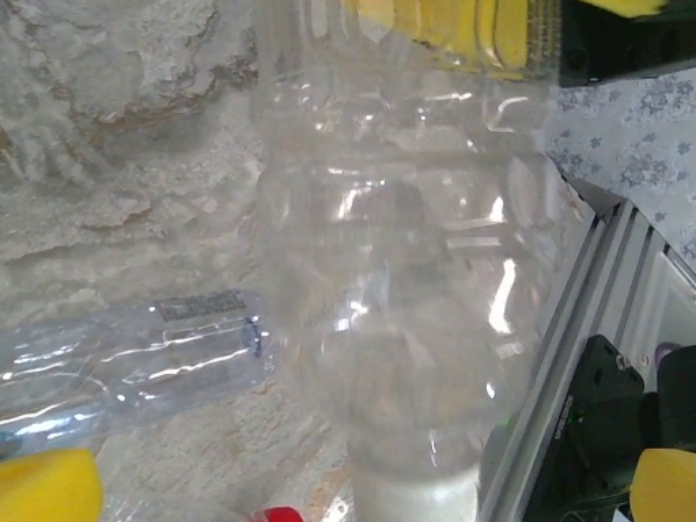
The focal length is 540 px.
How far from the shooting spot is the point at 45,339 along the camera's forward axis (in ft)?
0.85

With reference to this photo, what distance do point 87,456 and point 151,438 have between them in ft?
0.63

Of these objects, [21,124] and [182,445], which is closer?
[182,445]

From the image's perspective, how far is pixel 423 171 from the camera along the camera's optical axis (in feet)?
0.33

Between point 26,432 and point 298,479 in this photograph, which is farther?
point 298,479

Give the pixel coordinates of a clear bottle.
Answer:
(94, 374)

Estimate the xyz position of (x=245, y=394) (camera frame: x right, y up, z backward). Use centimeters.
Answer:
(-5.8, -7.5, -29.9)

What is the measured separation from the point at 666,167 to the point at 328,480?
499mm

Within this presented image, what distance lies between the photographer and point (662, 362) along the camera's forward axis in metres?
0.35

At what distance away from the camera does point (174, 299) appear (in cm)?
29.8

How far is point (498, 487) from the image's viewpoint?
36.4 cm

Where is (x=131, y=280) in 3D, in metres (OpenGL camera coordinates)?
(-0.118, -0.011, -0.292)

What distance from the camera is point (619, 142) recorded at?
0.58 meters

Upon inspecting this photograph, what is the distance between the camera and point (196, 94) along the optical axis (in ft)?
1.19

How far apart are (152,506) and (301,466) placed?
0.266ft

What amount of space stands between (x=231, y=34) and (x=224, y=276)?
19.4cm

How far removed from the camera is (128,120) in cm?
33.0

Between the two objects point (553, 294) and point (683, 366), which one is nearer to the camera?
point (683, 366)
